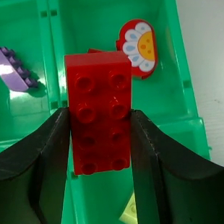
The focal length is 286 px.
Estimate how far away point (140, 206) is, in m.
0.101
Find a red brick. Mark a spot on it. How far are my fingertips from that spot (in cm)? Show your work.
Where the fingertips would meet: pixel (99, 115), depth: about 14.9 cm
Red brick: pixel (96, 91), depth: about 13.7 cm
Ahead = object depth - fingertip depth = 13.7 - 14.9 = -1.2 cm
Right of the fingertips: about -0.1 cm
Down from the fingertips: about -1.3 cm
Total distance = sqrt(ahead^2 + right^2 + down^2) = sqrt((-1.2)^2 + (-0.1)^2 + (-1.3)^2) = 1.8 cm
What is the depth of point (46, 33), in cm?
27.1
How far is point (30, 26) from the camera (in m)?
0.354
